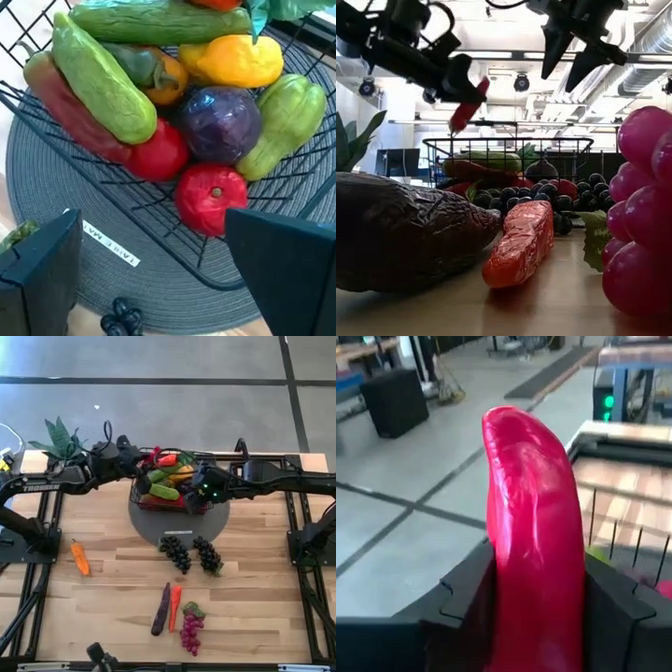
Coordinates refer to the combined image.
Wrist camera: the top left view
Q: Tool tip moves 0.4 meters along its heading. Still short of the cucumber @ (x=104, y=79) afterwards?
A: No
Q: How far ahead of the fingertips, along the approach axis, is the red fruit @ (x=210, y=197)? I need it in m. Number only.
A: 0.137
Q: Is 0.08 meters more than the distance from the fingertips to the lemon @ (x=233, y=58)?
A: No
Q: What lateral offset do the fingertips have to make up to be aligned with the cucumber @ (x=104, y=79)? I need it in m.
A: left: 0.029
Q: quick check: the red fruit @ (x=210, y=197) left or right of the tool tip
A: right
